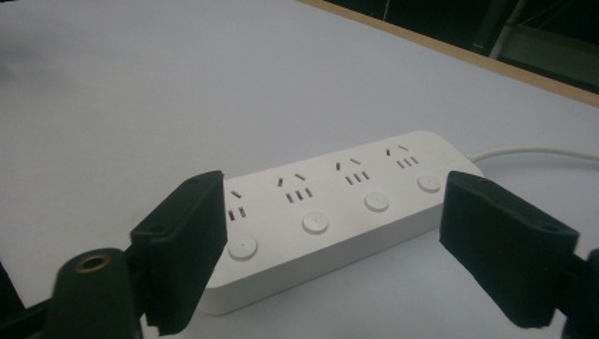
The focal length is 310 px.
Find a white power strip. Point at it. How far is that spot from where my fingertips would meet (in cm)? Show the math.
Where the fingertips would meet: pixel (323, 193), depth: about 11.2 cm
White power strip: pixel (322, 209), depth: about 17.8 cm
Forward = object depth - fingertip depth = 17.8 - 11.2 = 6.6 cm
Right of the fingertips: about 0.5 cm
Down from the fingertips: about 1.5 cm
Distance = sqrt(forward^2 + right^2 + down^2) = sqrt(6.6^2 + 0.5^2 + 1.5^2) = 6.8 cm
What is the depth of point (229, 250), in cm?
15.3
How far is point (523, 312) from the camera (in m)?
0.070
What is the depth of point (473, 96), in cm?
34.7
